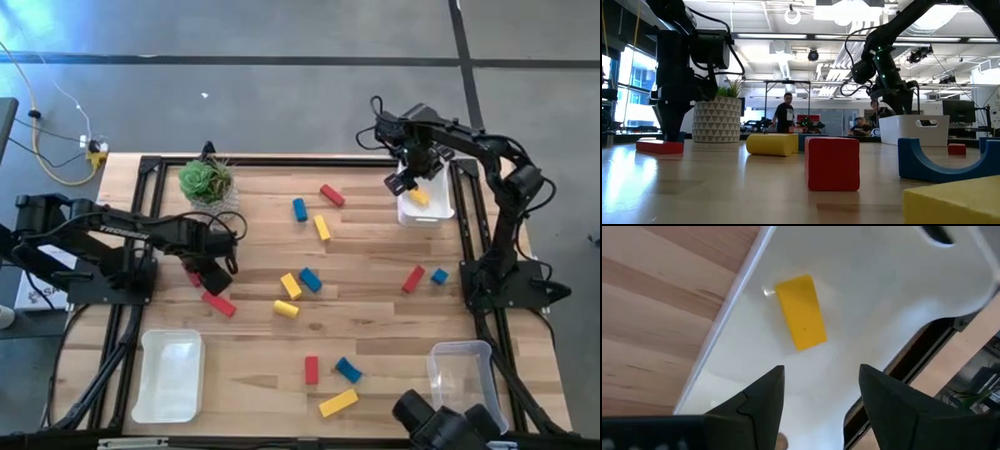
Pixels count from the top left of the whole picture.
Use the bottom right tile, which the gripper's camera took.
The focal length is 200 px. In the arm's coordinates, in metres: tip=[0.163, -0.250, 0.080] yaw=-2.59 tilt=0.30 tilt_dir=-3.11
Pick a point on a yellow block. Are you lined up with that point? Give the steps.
Yellow block: pixel (800, 321)
Where the gripper would land: (793, 319)
Gap right in the picture ~ 0.006 m
Gap up in the picture ~ -0.002 m
Picture right, in the arm's axes = (cos(yaw), sin(yaw)) = (cos(-2.59), sin(-2.59)) = (-0.852, -0.524)
Picture up, in the arm's axes = (-sin(yaw), cos(yaw)) = (0.524, -0.852)
Move = gap right * picture right + gap up * picture up = 0.006 * (-0.852, -0.524) + (-0.002) * (0.524, -0.852) = (-0.006, -0.001) m
Target = tip + move = (0.163, -0.250) + (-0.006, -0.001) = (0.157, -0.251) m
Length of the move = sqrt((-0.006)**2 + (-0.001)**2) = 0.006 m
Lined up (within 0.02 m)? 0.006 < 0.02, so yes
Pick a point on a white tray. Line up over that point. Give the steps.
White tray: pixel (875, 300)
Where the gripper would land: (793, 319)
Gap right in the picture ~ 0.090 m
Gap up in the picture ~ 0.003 m
Picture right, in the arm's axes = (cos(yaw), sin(yaw)) = (cos(-2.59), sin(-2.59)) = (-0.852, -0.524)
Picture up, in the arm's axes = (-sin(yaw), cos(yaw)) = (0.524, -0.852)
Move = gap right * picture right + gap up * picture up = 0.090 * (-0.852, -0.524) + 0.003 * (0.524, -0.852) = (-0.075, -0.050) m
Target = tip + move = (0.163, -0.250) + (-0.075, -0.050) = (0.088, -0.300) m
Length of the move = sqrt((-0.075)**2 + (-0.050)**2) = 0.090 m
Already lined up (within 0.02 m)? 0.090 >= 0.02, so no
